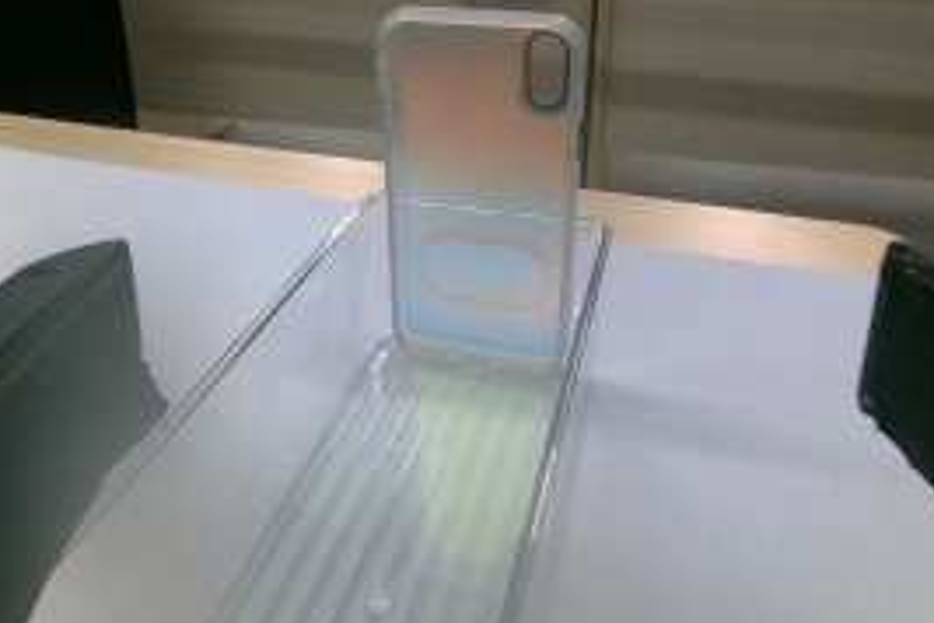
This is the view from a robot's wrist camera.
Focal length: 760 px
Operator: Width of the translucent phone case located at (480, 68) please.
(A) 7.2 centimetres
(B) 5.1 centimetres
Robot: (A)
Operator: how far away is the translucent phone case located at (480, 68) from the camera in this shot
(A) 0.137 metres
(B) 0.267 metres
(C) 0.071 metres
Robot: (B)
